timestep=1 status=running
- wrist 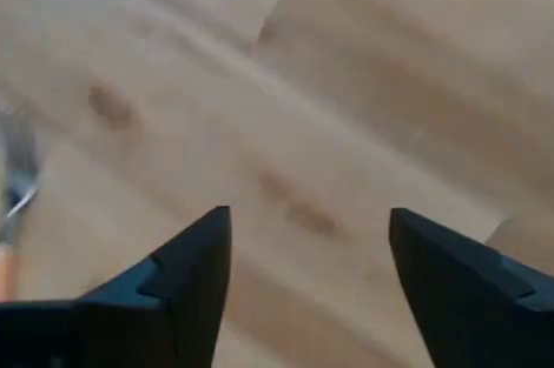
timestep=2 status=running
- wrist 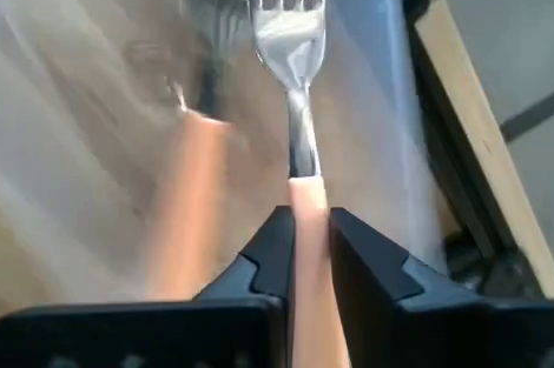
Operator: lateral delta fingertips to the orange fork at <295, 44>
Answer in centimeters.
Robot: left by 0.7 cm
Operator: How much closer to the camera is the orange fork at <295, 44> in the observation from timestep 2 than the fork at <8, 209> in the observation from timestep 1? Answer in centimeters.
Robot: 13.2 cm
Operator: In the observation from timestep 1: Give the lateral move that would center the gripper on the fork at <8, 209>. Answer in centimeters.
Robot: left by 18.9 cm
